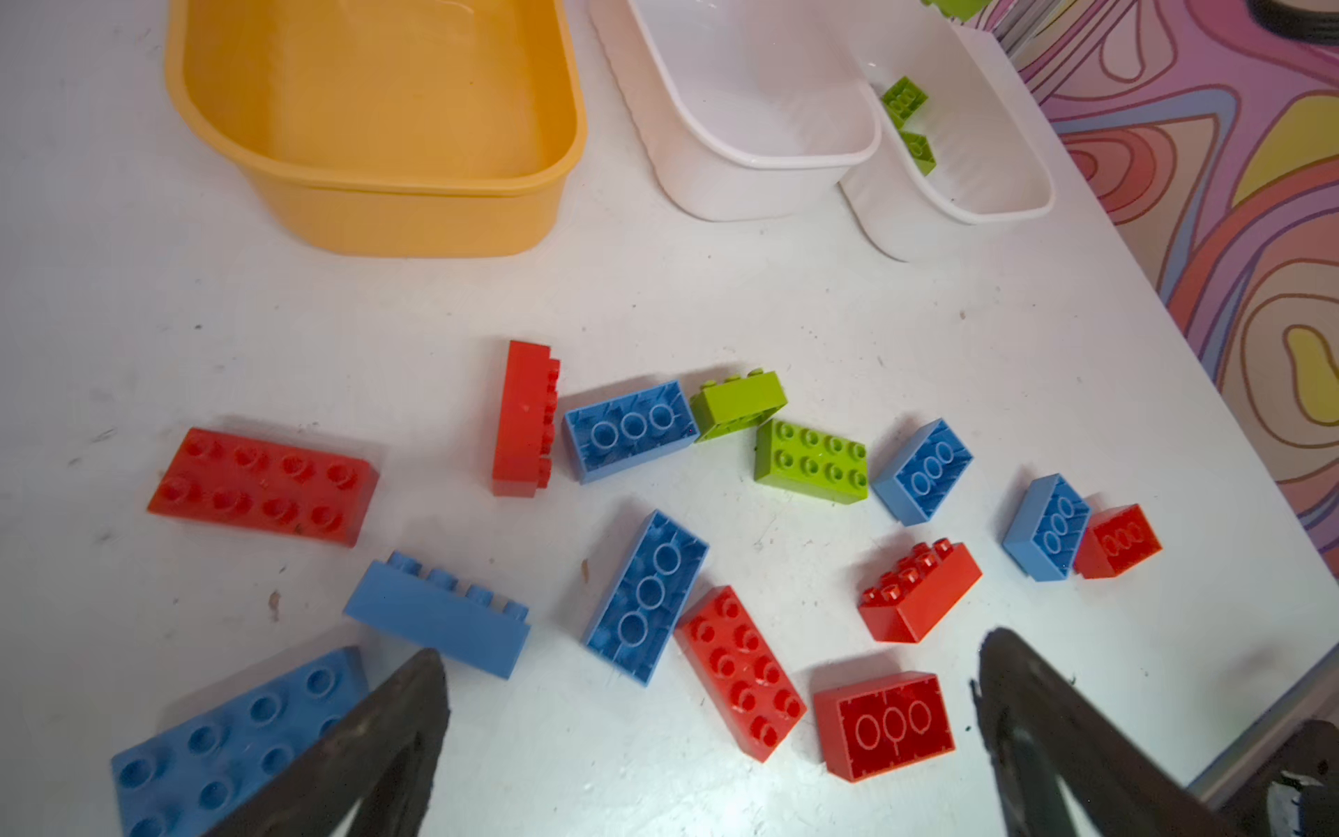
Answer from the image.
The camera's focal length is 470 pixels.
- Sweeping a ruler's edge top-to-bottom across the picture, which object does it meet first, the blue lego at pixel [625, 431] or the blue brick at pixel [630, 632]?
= the blue lego
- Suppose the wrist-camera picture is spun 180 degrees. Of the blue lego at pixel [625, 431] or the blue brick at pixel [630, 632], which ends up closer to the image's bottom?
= the blue lego
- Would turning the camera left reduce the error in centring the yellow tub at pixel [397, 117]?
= yes
